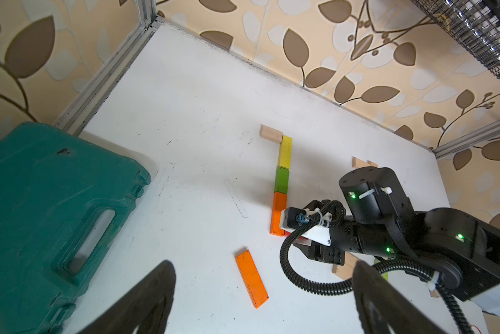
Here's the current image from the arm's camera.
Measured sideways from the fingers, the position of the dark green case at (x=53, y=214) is 284 millimetres to the left.
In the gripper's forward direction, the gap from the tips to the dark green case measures 135 millimetres.
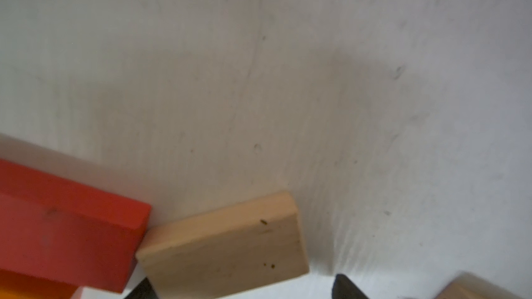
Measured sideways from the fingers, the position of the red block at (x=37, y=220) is 65 millimetres to the left.
